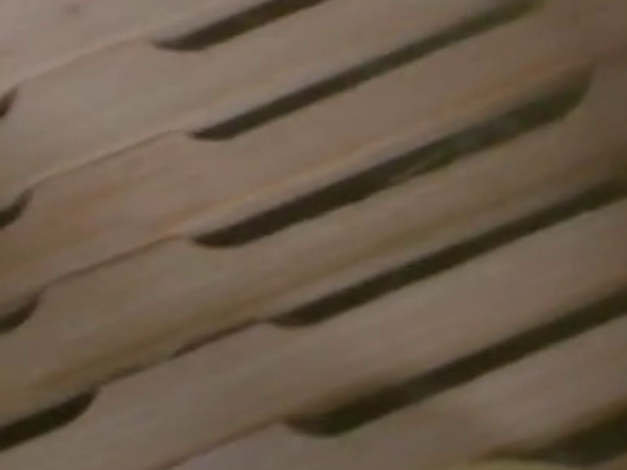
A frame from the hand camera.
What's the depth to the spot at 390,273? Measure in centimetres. About 18.3 centimetres from the camera.
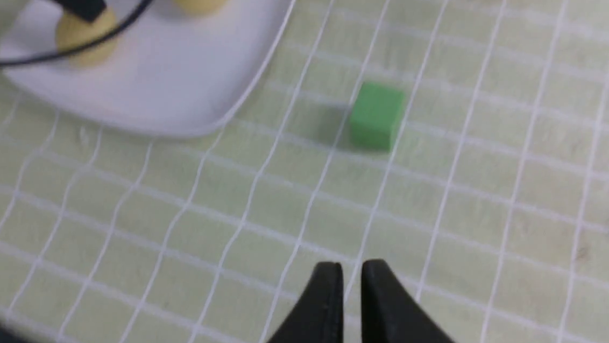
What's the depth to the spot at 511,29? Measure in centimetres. About 41.3 centimetres from the camera.
